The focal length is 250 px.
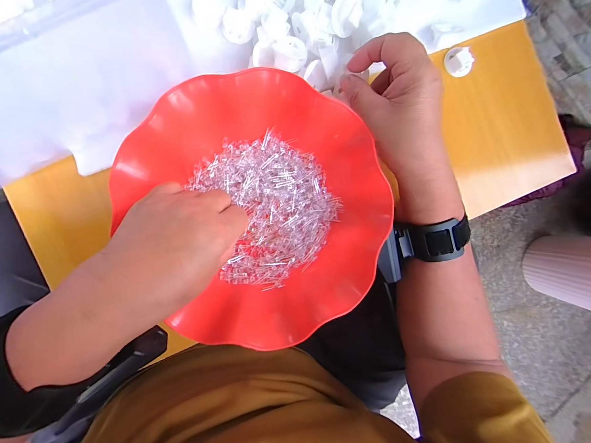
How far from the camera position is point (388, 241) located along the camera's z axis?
0.239 metres

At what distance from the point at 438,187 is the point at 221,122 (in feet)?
0.667

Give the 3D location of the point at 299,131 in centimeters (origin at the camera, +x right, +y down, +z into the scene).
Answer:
(0.4, -8.9, 24.7)

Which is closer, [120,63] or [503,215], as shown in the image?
[120,63]

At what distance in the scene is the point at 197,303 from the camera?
228mm

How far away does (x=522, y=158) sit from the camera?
299 millimetres

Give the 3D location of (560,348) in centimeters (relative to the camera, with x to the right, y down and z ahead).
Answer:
(87.8, 42.1, 83.1)

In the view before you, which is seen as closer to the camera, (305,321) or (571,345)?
(305,321)

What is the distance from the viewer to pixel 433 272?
231mm

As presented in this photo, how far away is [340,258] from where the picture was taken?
241 millimetres

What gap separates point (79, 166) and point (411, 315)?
0.374 m

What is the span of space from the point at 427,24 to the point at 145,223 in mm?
342

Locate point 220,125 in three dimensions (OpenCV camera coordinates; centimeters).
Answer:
(-7.2, -9.2, 24.0)

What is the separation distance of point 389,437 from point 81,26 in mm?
437

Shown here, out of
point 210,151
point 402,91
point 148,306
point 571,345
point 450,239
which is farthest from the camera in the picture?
point 571,345

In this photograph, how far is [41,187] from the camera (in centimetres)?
25.5

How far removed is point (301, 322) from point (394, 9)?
31.8 centimetres

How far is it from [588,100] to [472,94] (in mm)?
839

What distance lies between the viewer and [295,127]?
245mm

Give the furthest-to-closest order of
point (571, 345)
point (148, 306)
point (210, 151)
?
point (571, 345)
point (210, 151)
point (148, 306)

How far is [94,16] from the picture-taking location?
208 mm

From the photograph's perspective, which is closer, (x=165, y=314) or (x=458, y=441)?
(x=165, y=314)

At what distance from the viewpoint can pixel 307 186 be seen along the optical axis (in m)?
0.262
